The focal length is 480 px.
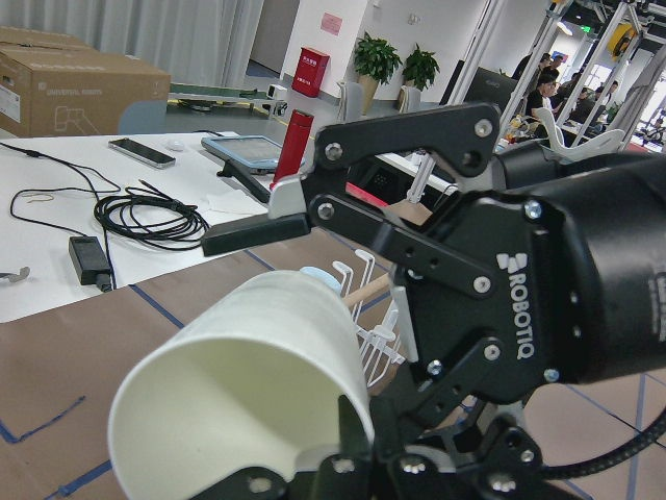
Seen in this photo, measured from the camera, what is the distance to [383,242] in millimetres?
160

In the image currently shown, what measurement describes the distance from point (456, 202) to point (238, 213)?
1.060m

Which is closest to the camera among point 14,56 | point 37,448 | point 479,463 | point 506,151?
point 479,463

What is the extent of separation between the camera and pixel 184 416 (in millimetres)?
164

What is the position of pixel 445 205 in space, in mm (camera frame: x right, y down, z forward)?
(40, -17, 176)

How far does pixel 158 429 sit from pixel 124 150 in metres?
1.262

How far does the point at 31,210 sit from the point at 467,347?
984 mm

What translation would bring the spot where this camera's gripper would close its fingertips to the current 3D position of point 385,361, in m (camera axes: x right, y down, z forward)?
(0.066, 0.114, 0.594)

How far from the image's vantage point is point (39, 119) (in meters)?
2.510

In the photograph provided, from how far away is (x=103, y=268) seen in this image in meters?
0.799

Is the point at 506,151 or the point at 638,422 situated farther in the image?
the point at 638,422

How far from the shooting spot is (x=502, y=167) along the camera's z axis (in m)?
0.193

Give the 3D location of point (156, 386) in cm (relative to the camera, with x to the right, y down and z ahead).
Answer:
(-5.7, 4.3, 15.5)

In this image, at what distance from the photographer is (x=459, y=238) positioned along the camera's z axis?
16.5 centimetres

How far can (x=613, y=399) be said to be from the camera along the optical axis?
2.892 ft

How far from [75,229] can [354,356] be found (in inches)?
35.74

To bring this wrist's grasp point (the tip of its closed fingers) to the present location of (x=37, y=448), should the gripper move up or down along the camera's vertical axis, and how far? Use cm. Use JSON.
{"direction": "down", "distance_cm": 13.2}

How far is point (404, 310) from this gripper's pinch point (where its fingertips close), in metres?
0.040

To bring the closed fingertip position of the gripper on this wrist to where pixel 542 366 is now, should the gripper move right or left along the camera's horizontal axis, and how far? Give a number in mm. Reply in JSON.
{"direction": "right", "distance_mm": 62}

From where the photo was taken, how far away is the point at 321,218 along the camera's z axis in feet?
0.528

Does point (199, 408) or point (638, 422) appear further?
point (638, 422)

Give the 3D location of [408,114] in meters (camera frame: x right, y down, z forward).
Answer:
(0.024, -0.045, 0.158)

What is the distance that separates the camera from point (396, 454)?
121 mm

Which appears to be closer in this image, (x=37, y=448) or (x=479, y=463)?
(x=479, y=463)

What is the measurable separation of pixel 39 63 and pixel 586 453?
9.504 ft

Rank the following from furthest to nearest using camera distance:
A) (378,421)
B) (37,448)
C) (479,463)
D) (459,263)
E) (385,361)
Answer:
(385,361), (37,448), (479,463), (459,263), (378,421)

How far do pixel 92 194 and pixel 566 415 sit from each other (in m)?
1.021
